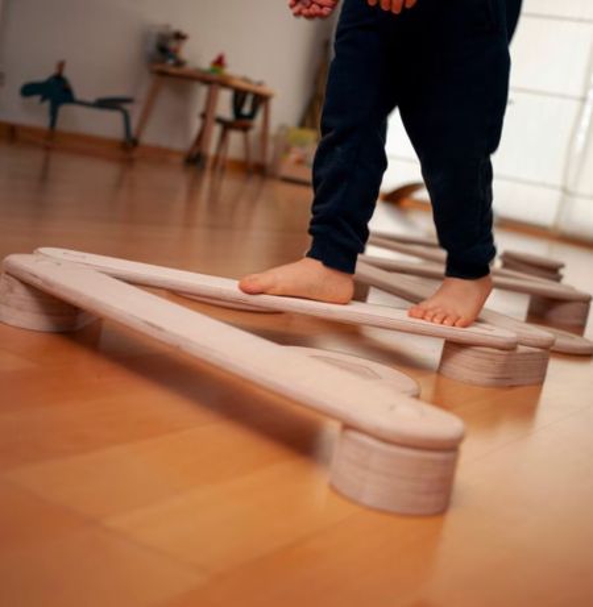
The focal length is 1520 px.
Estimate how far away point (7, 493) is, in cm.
154.3
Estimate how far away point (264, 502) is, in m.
1.630
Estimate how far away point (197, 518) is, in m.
1.565
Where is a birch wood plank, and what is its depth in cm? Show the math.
Pixel: (282, 303)
Edges: (37, 252), (515, 343)
Span in pixels = √((515 - 37)² + (343 - 252)²) = 487 px
Actual span ≈ 69.5 cm
Distance from the camera = focal length × actual span / span in pixels = 1520 × 69.5 / 487 = 216.9 cm
